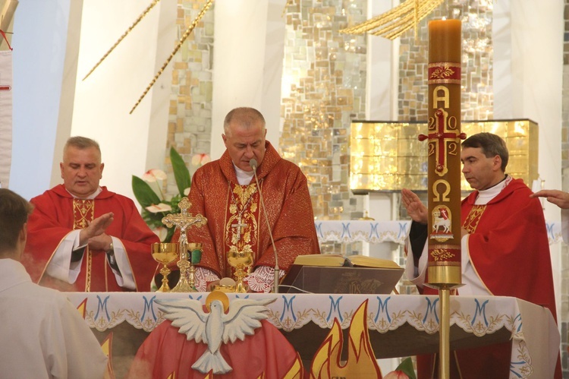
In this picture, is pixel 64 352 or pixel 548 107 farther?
pixel 548 107

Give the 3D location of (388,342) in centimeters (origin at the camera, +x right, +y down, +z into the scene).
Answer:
(48, 71, 836)

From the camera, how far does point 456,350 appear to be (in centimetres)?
930

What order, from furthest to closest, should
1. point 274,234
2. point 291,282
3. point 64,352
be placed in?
1. point 274,234
2. point 291,282
3. point 64,352

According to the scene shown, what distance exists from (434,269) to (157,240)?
401cm

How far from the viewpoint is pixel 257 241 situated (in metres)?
10.3

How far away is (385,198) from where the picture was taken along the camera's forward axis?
18.5m

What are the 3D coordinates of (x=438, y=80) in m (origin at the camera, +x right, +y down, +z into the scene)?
(0.61, -0.43, 7.11)

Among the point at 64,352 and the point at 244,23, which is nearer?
the point at 64,352

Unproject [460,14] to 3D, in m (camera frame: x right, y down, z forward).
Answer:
(1.89, -1.87, 19.34)

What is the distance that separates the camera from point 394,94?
63.0 ft

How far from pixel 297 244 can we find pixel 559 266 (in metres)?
8.29

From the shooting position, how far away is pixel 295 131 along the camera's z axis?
63.2 feet

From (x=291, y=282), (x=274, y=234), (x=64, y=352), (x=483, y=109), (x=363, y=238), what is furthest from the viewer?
(x=483, y=109)

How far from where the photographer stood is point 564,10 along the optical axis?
18.6m

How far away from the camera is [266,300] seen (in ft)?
23.5

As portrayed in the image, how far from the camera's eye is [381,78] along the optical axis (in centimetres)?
1886

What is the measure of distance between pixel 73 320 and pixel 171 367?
4.36ft

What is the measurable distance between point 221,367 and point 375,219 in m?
10.2

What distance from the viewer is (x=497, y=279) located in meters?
9.11

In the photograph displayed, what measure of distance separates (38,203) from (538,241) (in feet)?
9.97

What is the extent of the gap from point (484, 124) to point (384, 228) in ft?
6.72

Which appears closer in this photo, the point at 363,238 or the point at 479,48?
the point at 363,238
